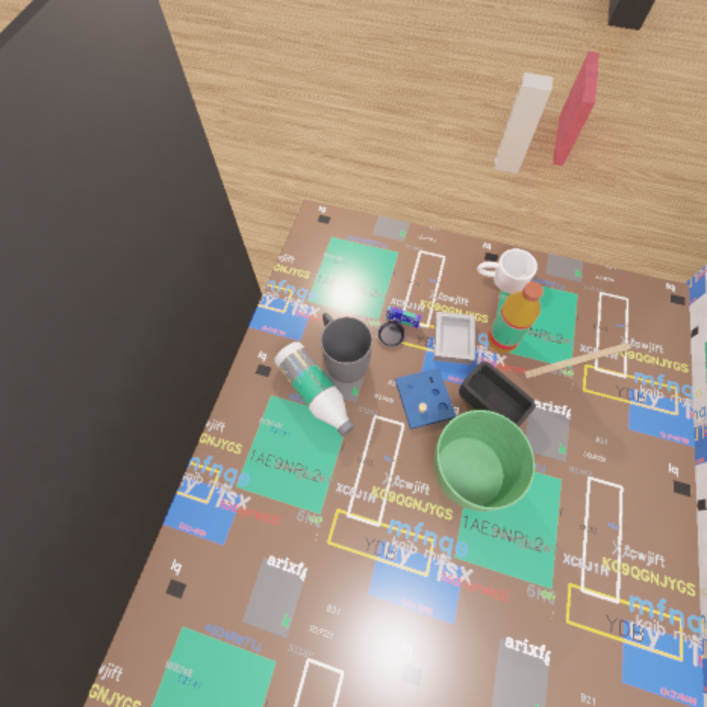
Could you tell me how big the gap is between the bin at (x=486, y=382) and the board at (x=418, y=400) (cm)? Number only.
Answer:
2.2
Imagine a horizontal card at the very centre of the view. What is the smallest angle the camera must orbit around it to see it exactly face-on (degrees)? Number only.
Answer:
23
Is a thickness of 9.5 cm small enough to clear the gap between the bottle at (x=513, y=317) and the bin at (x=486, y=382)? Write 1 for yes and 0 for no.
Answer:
0
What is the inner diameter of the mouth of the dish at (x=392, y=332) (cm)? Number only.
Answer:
5.2
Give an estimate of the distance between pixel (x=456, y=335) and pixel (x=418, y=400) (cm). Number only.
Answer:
15.6
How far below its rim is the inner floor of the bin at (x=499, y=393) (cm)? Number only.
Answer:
4.0
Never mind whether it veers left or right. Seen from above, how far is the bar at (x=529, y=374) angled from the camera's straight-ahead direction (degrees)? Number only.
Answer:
75
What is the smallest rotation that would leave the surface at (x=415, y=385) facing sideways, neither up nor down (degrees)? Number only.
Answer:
89
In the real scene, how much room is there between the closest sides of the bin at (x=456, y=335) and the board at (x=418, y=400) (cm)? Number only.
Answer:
1.8
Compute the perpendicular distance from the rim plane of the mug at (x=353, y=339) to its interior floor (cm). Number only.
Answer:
10.6
